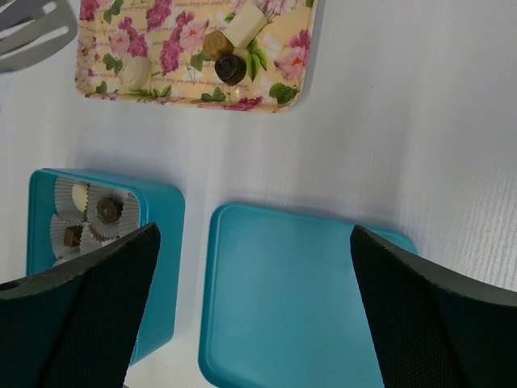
To open up the sideways distance to the small brown square near (73, 232), should the arm shift right or left as seen by the wrist camera?
Answer:
Right
Would tapping the flowery tray near (166, 31) from the right move it closer to the middle of the image?
Answer:
No
Would turning the camera left swing it away from or toward the small brown square near (73, 232)?
Answer:
Toward
